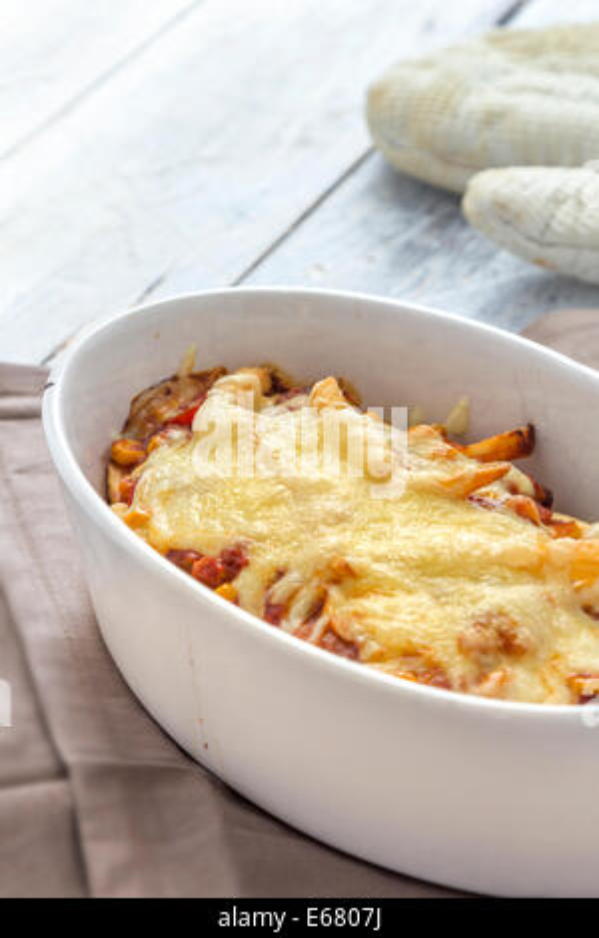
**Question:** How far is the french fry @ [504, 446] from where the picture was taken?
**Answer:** roughly 86.8cm

